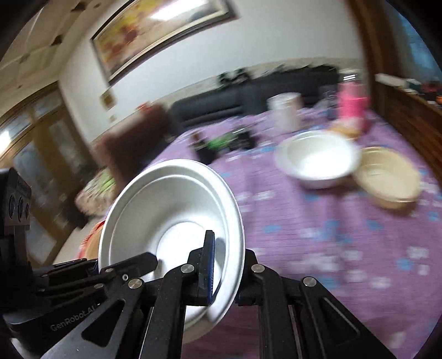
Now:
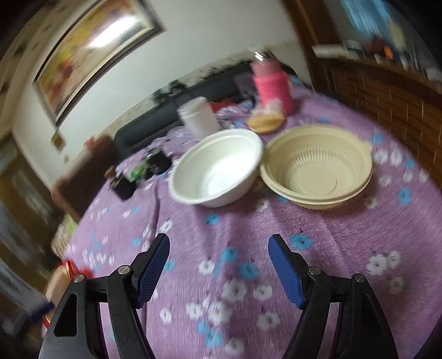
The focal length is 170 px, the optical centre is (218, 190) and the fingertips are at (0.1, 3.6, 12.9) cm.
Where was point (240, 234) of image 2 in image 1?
[338, 212]
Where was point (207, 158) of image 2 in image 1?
[305, 148]
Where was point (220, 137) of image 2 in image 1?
[318, 134]
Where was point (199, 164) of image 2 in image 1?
[298, 151]
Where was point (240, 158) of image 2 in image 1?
[336, 156]
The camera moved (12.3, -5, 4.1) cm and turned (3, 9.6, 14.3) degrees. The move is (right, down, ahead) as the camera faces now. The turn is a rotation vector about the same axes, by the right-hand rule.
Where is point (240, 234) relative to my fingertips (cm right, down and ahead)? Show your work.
Match in image 1: (338, 212)
Lens distortion: too large to triangulate
Depth ≈ 20.1 cm
Right of the camera = (x - centre x) · depth / focal length = (240 - 218) · 20.1 / 170 = 2.6 cm
Down from the camera = (y - centre y) · depth / focal length = (234 - 190) · 20.1 / 170 = 5.2 cm
Offset = (right, down, depth) - fingertips = (2.6, 5.2, 20.1) - (0.1, 3.6, 12.9) = (2.5, 1.6, 7.2) cm
Between the fingers? no
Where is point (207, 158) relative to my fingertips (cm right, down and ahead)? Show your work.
Match in image 1: (305, 148)
Lens distortion: too large to triangulate
Depth ≈ 30.2 cm
Right of the camera = (x - centre x) · depth / focal length = (207 - 218) · 30.2 / 170 = -2.0 cm
Down from the camera = (y - centre y) · depth / focal length = (158 - 190) · 30.2 / 170 = -5.7 cm
Offset = (right, down, depth) - fingertips = (-2.0, -5.7, 30.2) - (0.1, 3.6, 12.9) = (-2.1, -9.3, 17.3) cm
Between the fingers? no
